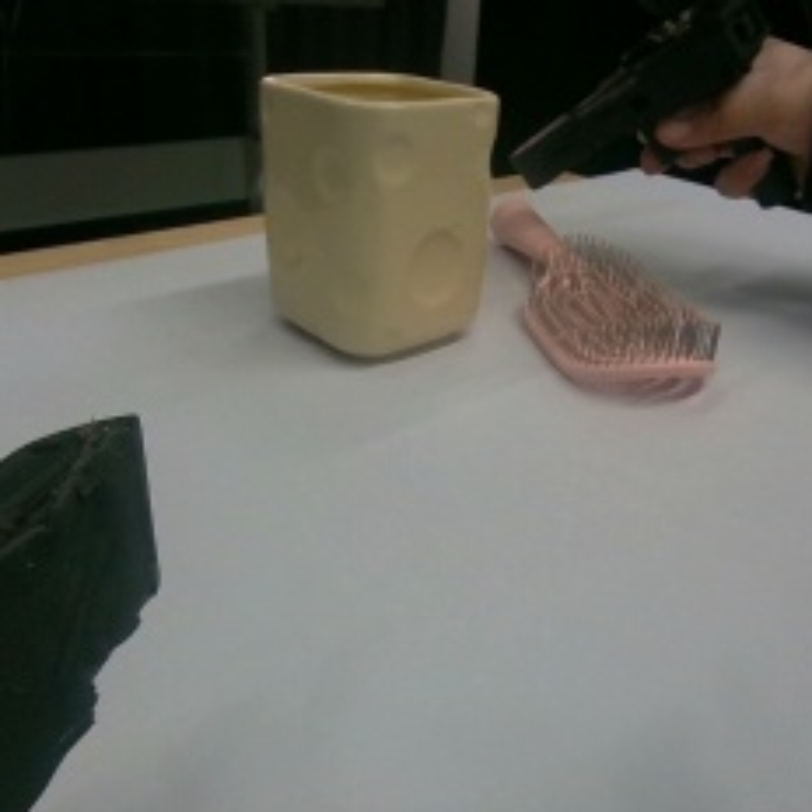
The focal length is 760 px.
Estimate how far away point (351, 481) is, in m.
0.26
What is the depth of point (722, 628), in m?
0.22
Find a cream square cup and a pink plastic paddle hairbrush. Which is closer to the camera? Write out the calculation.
Cream square cup: at (379, 138), depth: about 28.7 cm
Pink plastic paddle hairbrush: at (628, 341), depth: about 35.4 cm
Depths: 28.7 < 35.4
Answer: cream square cup
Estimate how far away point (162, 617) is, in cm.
20.3
